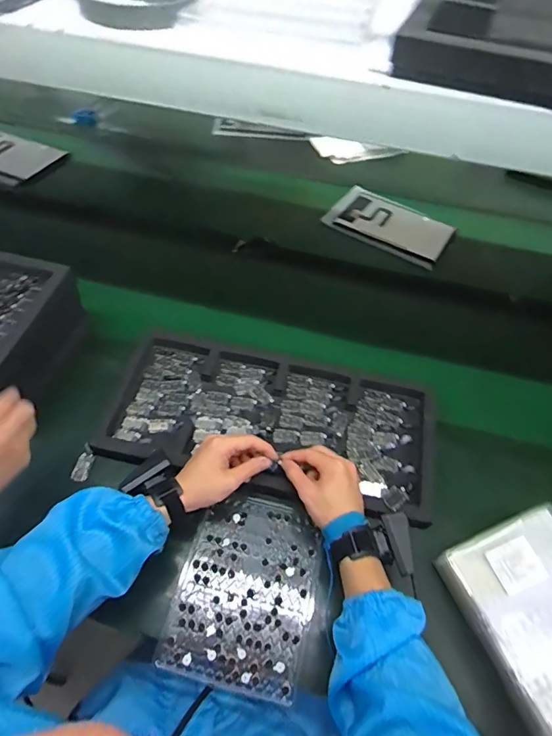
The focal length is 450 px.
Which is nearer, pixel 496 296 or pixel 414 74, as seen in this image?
pixel 414 74

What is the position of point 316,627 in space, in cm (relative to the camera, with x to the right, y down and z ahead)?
(5.0, 31.8, 54.6)

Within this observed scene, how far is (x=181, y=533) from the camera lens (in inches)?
25.95

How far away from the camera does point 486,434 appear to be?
0.672m

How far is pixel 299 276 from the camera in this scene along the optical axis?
953 millimetres

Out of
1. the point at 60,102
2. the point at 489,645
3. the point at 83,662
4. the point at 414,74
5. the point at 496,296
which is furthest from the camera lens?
the point at 60,102

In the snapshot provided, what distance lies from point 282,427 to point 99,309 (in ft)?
1.426

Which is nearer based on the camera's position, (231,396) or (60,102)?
(231,396)

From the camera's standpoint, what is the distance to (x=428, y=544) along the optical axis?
60.4cm

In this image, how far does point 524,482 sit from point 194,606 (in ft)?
1.514

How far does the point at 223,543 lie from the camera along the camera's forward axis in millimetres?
592

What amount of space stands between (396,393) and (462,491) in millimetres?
179

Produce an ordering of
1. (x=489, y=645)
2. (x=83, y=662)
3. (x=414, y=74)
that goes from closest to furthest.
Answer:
(x=414, y=74)
(x=489, y=645)
(x=83, y=662)

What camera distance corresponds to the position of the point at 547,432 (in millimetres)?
676

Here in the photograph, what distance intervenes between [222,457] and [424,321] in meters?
0.495

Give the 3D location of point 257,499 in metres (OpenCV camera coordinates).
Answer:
(-0.026, 0.185, 0.630)

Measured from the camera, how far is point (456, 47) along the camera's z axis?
36.0cm

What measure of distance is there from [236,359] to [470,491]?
40.2 centimetres

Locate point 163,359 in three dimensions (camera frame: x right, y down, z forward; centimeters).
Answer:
(-18.7, -1.4, 74.0)

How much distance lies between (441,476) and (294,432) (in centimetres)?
22.2

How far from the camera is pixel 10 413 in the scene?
1.704 ft

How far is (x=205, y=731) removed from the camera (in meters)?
0.515

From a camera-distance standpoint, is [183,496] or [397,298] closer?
[183,496]
